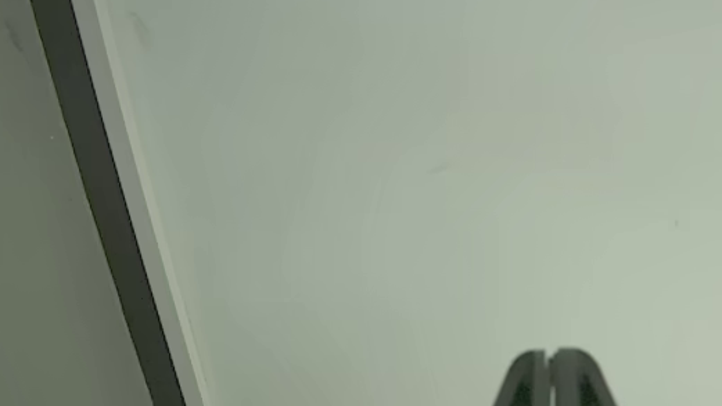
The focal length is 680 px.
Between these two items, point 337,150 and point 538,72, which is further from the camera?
point 337,150

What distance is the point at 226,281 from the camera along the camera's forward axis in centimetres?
79.7

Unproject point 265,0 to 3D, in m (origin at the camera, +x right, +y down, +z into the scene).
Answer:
(-0.079, -0.178, 0.680)

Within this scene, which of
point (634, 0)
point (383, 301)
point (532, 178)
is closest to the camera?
point (634, 0)

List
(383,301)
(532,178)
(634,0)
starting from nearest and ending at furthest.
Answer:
(634,0) < (532,178) < (383,301)

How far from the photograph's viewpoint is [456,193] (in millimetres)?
687

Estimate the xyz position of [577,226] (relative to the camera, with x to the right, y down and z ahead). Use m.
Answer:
(0.216, 0.020, 0.663)

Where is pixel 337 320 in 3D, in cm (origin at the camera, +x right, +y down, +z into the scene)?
(-2.6, 13.2, 77.7)

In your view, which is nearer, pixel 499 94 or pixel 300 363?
pixel 499 94

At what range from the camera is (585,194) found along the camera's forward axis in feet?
2.133

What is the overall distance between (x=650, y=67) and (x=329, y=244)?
37.0 cm

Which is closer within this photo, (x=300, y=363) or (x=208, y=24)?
(x=208, y=24)

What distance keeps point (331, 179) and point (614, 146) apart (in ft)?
0.930

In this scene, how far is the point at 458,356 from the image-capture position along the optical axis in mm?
749

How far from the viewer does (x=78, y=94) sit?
0.760 metres

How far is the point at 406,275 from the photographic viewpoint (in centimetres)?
73.4

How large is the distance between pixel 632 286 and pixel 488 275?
154 mm

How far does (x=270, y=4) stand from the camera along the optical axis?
680 mm

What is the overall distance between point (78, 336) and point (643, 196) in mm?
601

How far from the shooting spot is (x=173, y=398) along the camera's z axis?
2.844ft

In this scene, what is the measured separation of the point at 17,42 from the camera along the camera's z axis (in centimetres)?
72.5

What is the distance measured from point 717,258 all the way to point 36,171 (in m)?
0.671

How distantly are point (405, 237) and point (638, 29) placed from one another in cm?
30.5
